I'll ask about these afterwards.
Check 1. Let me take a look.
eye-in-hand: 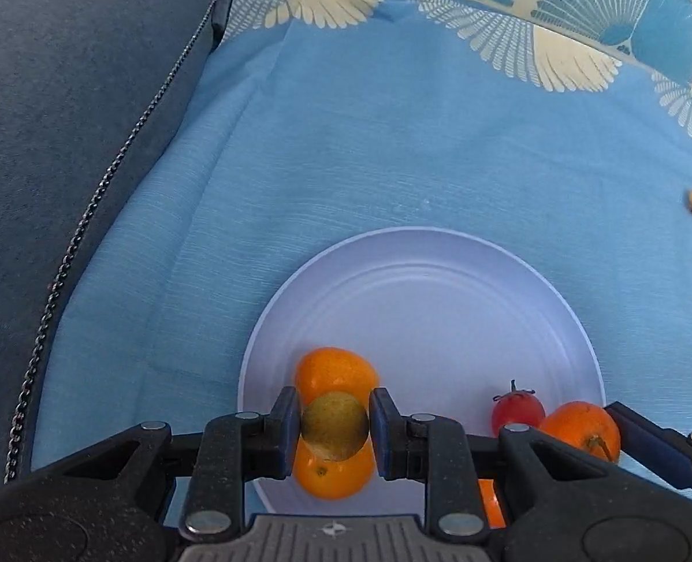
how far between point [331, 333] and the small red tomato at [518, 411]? 103 mm
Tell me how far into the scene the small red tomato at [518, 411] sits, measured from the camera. 194 mm
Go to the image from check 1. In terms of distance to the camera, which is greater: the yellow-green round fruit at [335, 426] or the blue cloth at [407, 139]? the blue cloth
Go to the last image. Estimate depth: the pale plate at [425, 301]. 234 mm
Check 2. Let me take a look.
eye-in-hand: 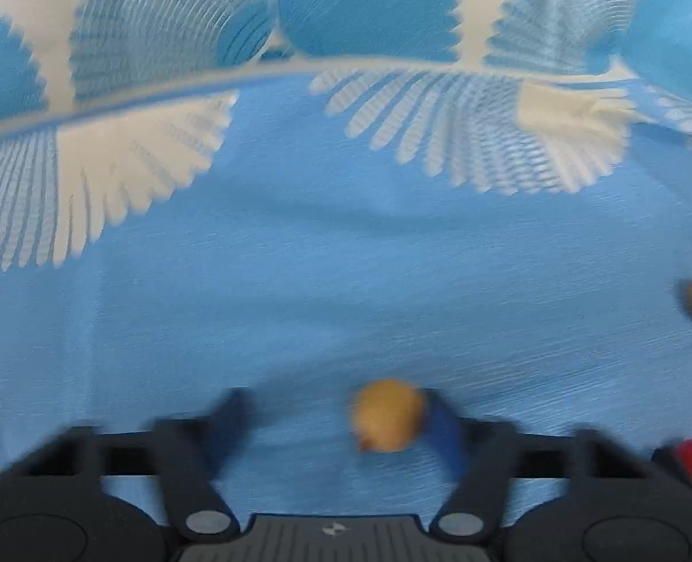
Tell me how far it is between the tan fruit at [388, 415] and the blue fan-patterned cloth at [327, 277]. 71 mm
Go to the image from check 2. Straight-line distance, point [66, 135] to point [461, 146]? 246 mm
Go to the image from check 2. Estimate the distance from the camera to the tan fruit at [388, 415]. 137 mm
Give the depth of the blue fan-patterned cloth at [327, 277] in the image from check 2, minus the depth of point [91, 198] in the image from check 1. -30 mm
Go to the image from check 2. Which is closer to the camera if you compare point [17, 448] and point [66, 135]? point [17, 448]
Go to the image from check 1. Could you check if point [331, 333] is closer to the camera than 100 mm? no
